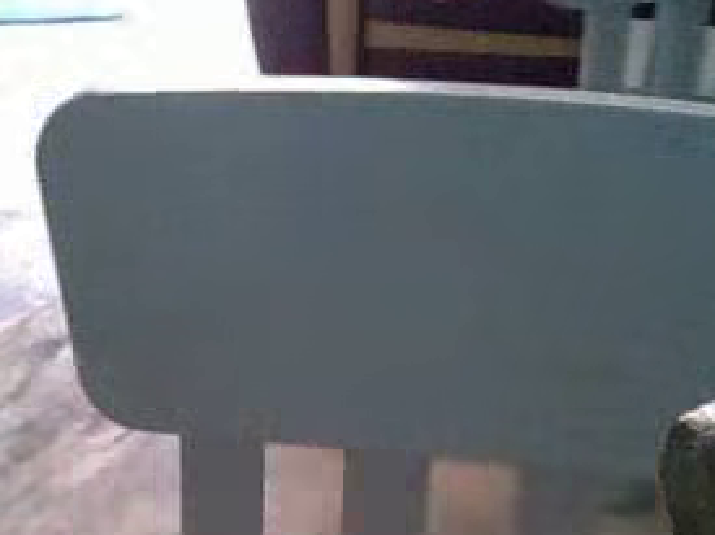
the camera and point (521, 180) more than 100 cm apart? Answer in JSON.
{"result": false}
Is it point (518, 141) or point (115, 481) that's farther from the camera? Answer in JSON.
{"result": "point (115, 481)"}
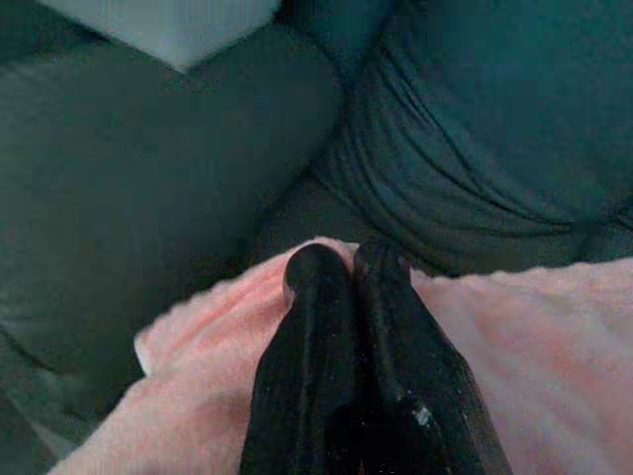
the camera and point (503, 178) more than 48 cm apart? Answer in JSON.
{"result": true}
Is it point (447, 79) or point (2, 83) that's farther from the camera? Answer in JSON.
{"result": "point (447, 79)"}
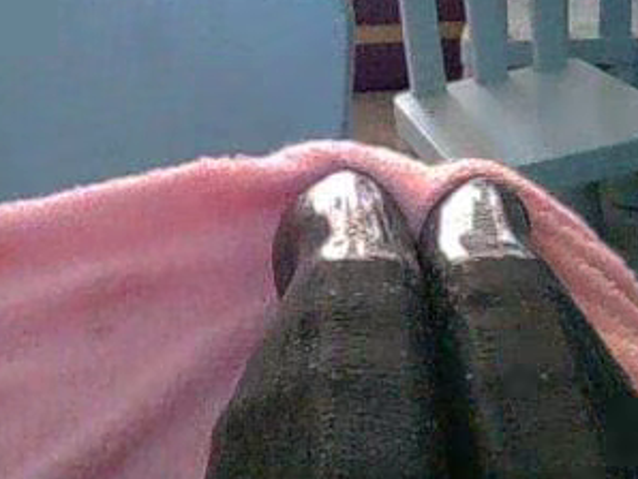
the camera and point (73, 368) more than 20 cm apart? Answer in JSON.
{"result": false}
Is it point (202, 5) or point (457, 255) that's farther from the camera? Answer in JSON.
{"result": "point (202, 5)"}
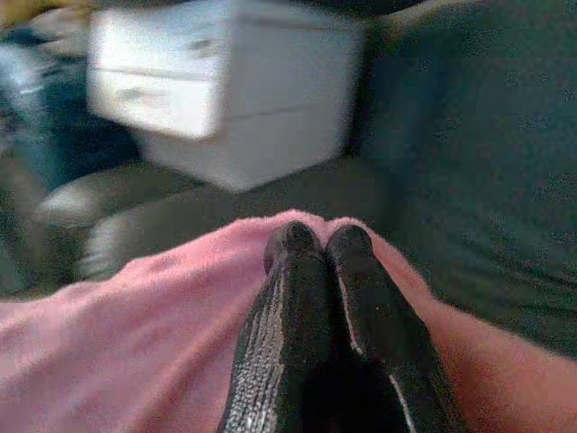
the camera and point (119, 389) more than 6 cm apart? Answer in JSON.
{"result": true}
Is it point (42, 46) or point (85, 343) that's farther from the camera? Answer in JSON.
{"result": "point (42, 46)"}
